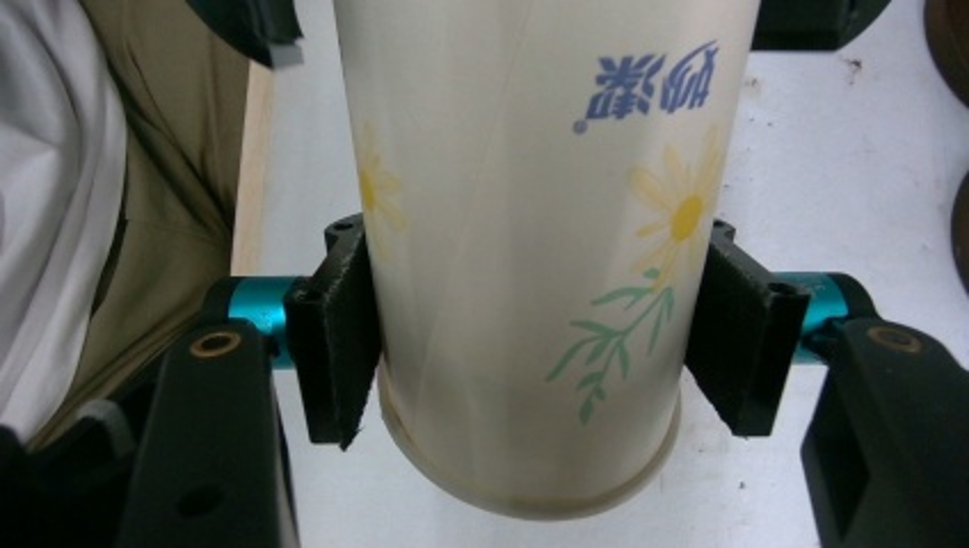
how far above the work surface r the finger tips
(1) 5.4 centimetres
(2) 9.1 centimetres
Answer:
(2)
